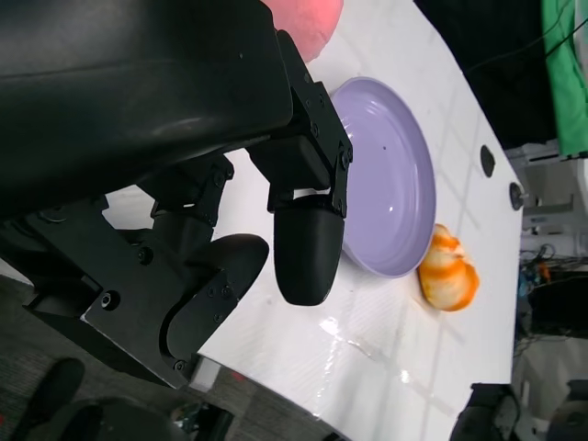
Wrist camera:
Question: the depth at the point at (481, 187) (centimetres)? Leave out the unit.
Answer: 60.7

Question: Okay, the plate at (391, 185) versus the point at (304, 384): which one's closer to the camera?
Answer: point at (304, 384)

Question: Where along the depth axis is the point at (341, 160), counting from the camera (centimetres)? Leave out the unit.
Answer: 13.7

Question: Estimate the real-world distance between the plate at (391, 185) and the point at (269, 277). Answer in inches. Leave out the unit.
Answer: 7.8

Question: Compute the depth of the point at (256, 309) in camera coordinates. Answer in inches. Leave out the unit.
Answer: 10.6

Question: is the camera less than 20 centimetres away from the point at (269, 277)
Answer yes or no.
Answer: No

